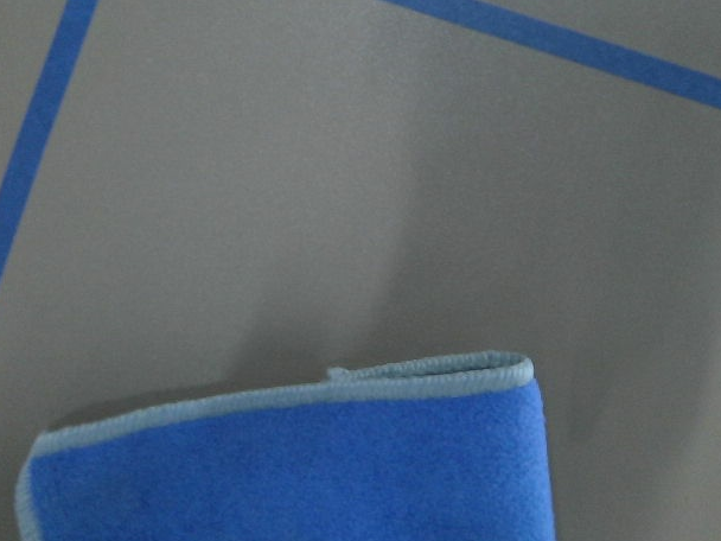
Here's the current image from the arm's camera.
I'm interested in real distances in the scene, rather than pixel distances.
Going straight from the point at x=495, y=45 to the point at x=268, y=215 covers 9.7 cm.
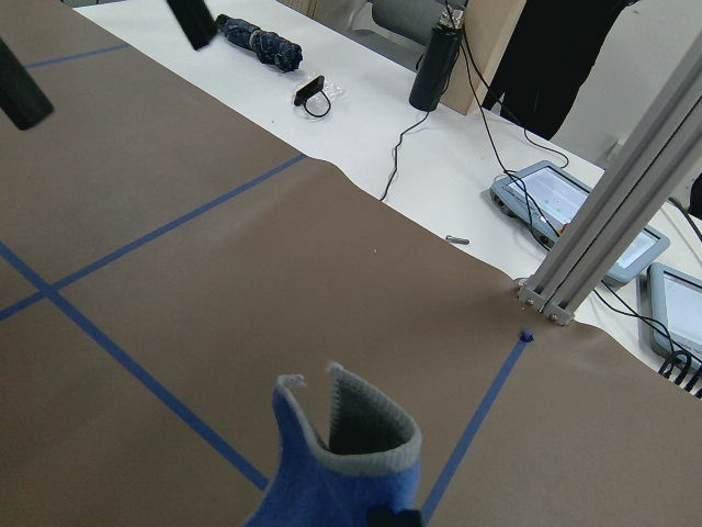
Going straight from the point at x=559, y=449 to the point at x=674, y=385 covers 20.4 cm.
